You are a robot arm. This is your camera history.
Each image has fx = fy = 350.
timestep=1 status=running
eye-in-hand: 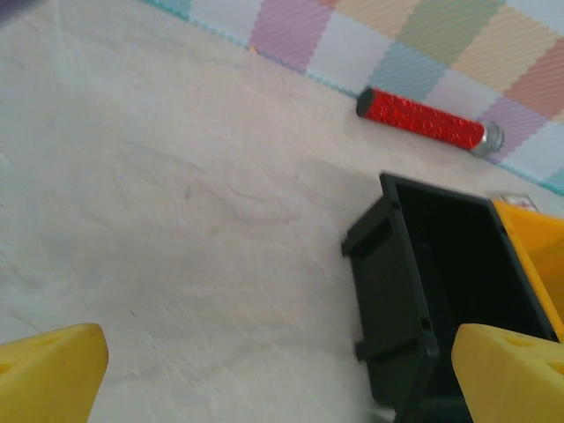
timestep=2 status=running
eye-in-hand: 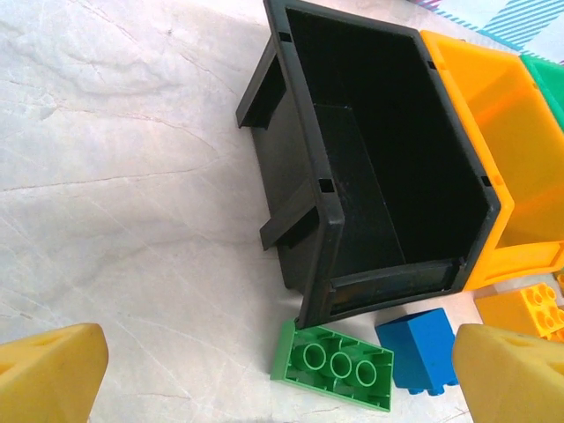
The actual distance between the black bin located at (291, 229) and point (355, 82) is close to 15.2 cm.
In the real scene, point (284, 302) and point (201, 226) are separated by 6.8 cm, point to point.
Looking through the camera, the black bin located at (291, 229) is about 18.3 cm away.
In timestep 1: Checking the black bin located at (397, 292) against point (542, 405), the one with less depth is point (542, 405).
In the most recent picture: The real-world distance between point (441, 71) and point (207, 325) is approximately 22.2 cm.
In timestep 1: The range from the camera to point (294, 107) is 42.0 cm.
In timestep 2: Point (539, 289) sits 24.6 cm from the camera.
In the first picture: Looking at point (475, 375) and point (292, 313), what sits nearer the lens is point (475, 375).
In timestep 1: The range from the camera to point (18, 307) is 20.6 cm.
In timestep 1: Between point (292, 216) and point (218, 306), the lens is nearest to point (218, 306).
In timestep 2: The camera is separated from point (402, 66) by 24.8 cm.
